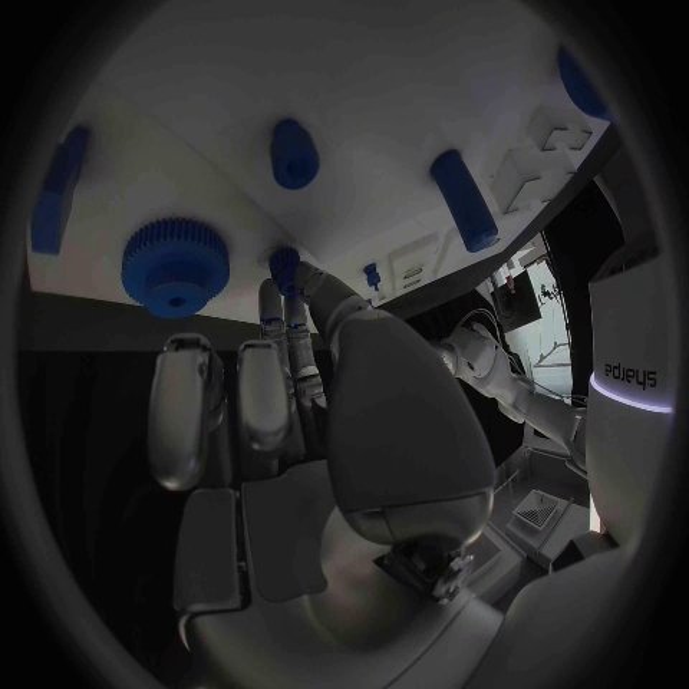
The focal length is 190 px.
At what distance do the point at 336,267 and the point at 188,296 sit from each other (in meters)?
0.118

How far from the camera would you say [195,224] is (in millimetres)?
70

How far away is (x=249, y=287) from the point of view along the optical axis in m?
0.142

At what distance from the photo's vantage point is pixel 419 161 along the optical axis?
6.7 centimetres

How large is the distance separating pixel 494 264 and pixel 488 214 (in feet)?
1.439

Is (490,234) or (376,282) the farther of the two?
(376,282)

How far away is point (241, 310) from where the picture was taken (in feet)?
0.564

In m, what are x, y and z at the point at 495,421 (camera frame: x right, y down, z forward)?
(1.173, 0.468, 1.126)

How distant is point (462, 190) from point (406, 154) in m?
0.027

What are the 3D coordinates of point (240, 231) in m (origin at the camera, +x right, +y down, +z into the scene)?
(-0.054, -0.048, 0.089)

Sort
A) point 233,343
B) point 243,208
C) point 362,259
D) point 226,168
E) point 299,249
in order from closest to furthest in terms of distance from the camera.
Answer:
point 226,168 → point 243,208 → point 299,249 → point 362,259 → point 233,343

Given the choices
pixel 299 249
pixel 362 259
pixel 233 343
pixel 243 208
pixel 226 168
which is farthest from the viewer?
pixel 233 343

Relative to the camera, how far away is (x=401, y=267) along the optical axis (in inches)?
7.64

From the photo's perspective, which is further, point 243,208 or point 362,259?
point 362,259

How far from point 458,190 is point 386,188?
3.3 centimetres

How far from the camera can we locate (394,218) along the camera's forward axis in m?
0.103

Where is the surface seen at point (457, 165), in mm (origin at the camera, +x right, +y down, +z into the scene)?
(53, -64, 63)

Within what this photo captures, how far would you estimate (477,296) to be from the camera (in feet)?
4.291

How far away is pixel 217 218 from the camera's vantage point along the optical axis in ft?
0.247

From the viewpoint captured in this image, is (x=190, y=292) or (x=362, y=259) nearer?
(x=190, y=292)

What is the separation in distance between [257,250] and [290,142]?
78 millimetres

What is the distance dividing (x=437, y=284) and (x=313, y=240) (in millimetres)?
338

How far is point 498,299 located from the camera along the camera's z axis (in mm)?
1378
